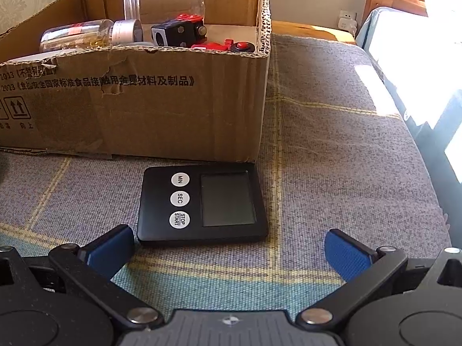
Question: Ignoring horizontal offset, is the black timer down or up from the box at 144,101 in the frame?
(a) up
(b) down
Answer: b

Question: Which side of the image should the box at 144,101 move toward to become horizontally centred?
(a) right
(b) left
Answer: a

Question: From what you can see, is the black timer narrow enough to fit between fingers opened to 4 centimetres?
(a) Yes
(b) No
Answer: b

